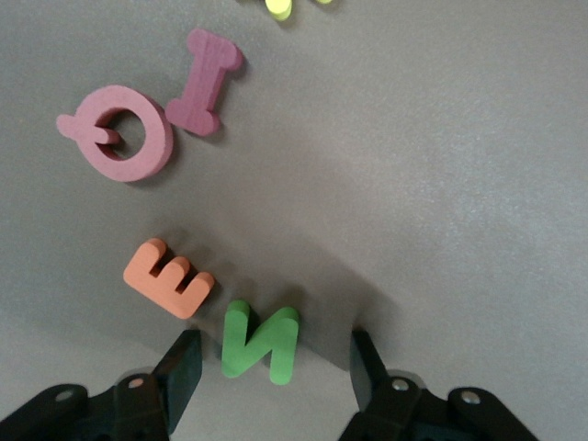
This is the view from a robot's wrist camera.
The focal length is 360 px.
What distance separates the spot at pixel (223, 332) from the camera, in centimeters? About 15.1 centimeters
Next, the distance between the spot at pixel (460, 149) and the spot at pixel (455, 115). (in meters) About 0.012 meters
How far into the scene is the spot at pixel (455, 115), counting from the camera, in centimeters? About 12.4 centimeters
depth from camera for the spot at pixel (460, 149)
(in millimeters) About 127 millimeters
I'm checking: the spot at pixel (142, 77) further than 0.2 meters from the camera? No
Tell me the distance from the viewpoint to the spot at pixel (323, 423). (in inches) About 6.3 inches
